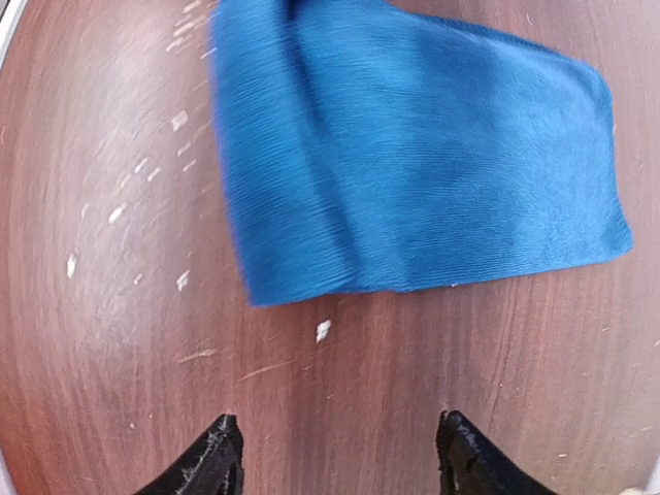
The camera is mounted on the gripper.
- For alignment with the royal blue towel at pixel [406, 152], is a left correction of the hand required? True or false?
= false
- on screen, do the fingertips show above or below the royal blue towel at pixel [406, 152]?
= below
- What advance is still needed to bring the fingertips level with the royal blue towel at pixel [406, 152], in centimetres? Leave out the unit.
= 9.0
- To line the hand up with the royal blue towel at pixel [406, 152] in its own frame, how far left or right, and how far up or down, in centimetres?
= 3.0 to the right, then 6.5 up
